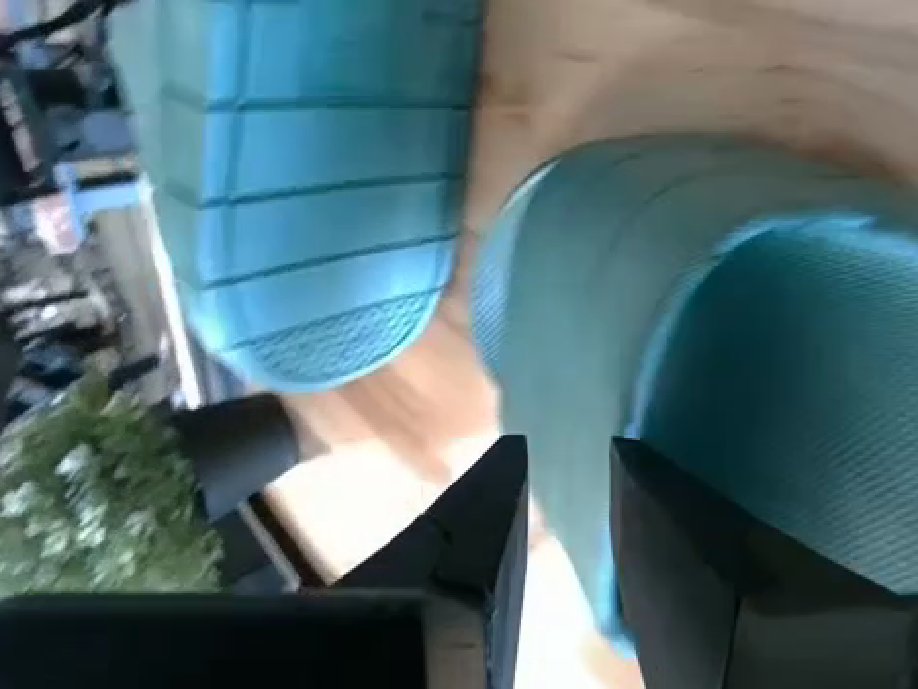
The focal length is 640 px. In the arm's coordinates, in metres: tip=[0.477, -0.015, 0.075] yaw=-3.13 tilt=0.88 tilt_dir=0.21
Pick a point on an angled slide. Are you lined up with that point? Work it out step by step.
Angled slide: pixel (828, 353)
Going straight down, the gripper lands at: (750, 370)
Gap right in the picture ≈ 0.013 m
Gap up in the picture ≈ 0.007 m
Picture right, in the arm's axes = (cos(yaw), sin(yaw)) = (cos(-3.13), sin(-3.13)) = (-1.000, -0.012)
Picture up, in the arm's axes = (-sin(yaw), cos(yaw)) = (0.012, -1.000)
Move = gap right × picture right + gap up × picture up = 0.013 × (-1.000, -0.012) + 0.007 × (0.012, -1.000) = (-0.013, -0.007) m
Goal = tip + move = (0.477, -0.015) + (-0.013, -0.007) = (0.464, -0.022) m
Distance to move = √((-0.013)² + (-0.007)²) = 0.015 m
Lined up (within 0.02 m)? 0.015 < 0.02, so yes
